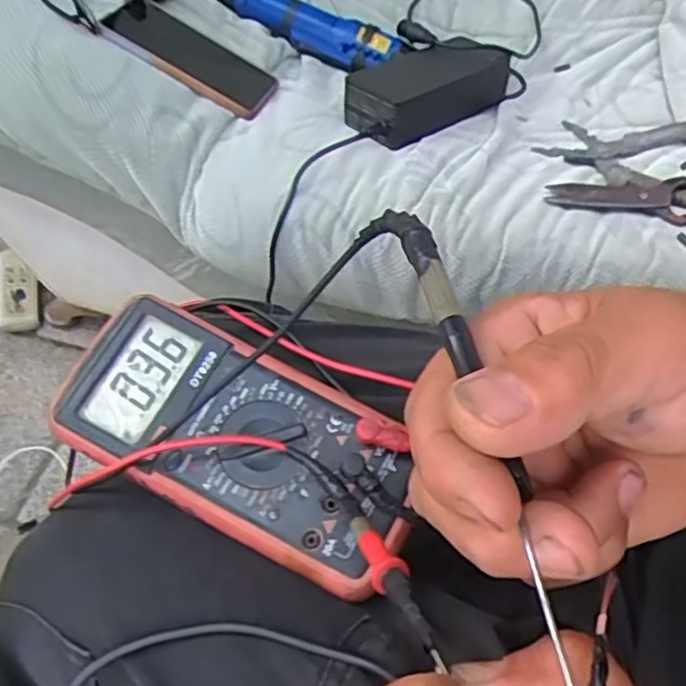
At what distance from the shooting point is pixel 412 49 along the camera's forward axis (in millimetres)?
732

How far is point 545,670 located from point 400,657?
145 millimetres

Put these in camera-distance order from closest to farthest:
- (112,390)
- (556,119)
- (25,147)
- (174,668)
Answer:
(174,668) < (112,390) < (25,147) < (556,119)

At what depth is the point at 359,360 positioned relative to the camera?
391 millimetres

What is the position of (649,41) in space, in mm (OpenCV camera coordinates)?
(337, -331, 749)

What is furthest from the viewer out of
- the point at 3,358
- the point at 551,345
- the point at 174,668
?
the point at 3,358

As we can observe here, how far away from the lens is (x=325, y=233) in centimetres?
61.1

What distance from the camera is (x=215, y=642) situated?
306 mm

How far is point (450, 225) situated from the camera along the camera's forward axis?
59.2 cm

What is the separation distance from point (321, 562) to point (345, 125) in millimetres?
478

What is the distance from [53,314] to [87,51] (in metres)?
0.436

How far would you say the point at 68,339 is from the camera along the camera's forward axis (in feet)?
3.197

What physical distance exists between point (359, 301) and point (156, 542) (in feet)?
1.159

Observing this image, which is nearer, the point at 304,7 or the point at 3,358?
the point at 304,7

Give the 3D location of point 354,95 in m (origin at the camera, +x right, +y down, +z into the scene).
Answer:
(0.011, -0.236, 0.663)

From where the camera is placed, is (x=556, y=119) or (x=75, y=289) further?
(x=75, y=289)

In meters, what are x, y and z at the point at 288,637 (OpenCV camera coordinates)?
(-0.023, 0.129, 0.303)

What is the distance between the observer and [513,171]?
64.2cm

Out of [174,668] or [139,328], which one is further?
[139,328]

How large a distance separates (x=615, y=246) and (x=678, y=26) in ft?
1.090

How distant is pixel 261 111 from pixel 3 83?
0.727ft

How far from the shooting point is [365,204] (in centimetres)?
61.0

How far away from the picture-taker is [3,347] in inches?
38.12
